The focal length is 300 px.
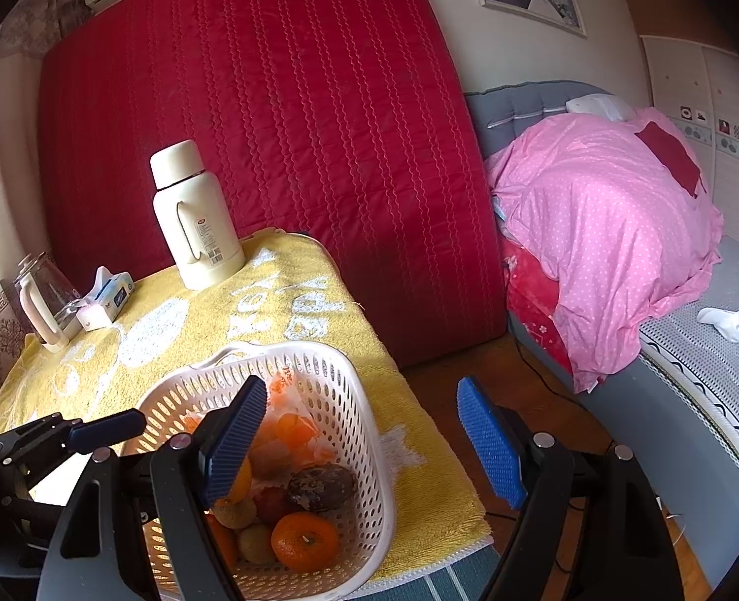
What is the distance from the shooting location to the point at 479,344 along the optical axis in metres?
1.226

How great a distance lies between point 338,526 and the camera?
152mm

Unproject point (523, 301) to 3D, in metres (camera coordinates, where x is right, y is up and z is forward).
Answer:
(0.596, -0.003, 1.062)

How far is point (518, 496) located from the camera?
0.062 m

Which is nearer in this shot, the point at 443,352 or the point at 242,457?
the point at 242,457

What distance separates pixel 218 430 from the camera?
0.259ft

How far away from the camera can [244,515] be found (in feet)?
0.441

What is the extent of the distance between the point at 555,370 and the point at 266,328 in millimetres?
1013

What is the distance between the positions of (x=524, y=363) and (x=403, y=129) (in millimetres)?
995

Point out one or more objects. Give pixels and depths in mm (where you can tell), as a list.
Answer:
- glass kettle (42, 299)
- red mattress (289, 124): 854 mm
- cream thermos (195, 219): 404 mm
- dark brown fruit (320, 485): 148 mm
- white perforated basket (379, 495): 118 mm
- pink quilt (604, 214): 643 mm

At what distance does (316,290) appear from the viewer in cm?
40.4

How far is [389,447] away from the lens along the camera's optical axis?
0.680 ft

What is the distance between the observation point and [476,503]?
0.160 m

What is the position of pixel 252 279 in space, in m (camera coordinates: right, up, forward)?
(-0.184, 0.033, 0.451)

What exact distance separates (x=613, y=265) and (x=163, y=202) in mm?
1042

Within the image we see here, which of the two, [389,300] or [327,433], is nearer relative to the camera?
[327,433]

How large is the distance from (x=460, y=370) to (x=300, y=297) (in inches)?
36.49

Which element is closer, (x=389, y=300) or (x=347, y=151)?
(x=347, y=151)
